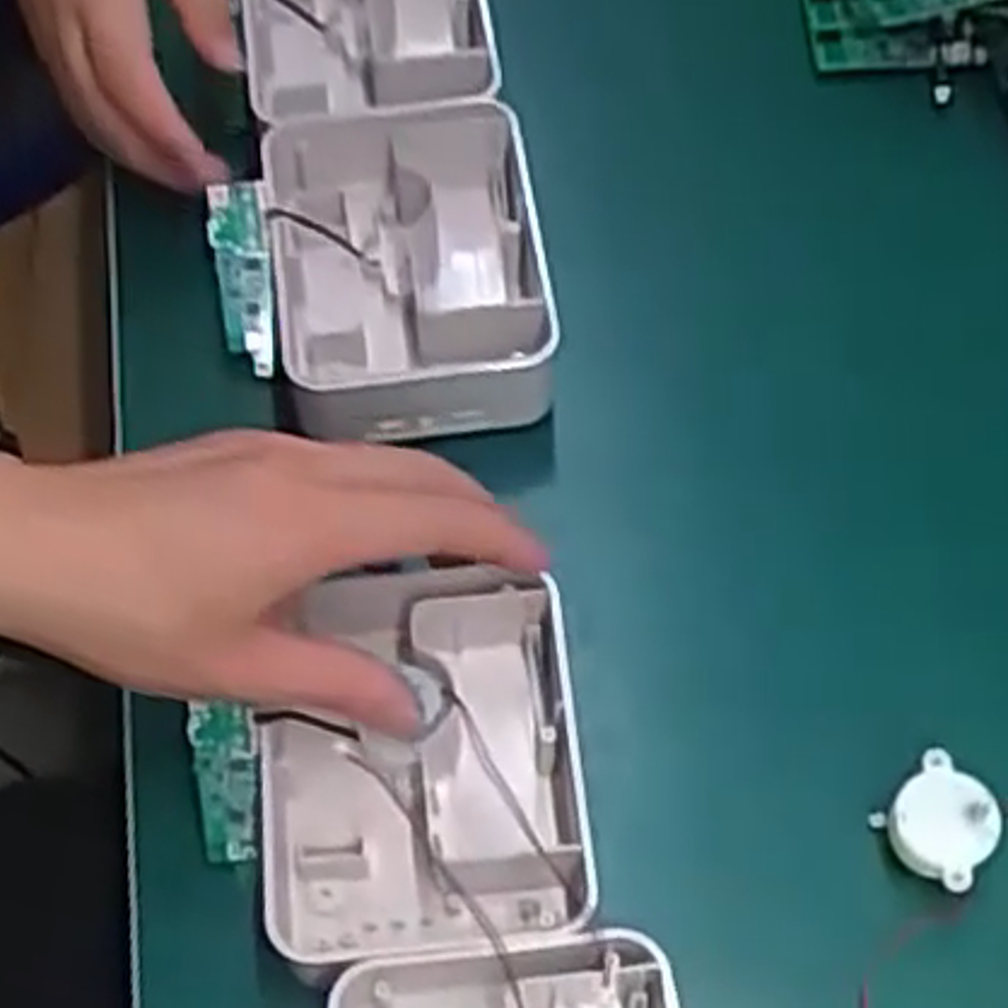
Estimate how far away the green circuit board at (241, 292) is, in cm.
57.8
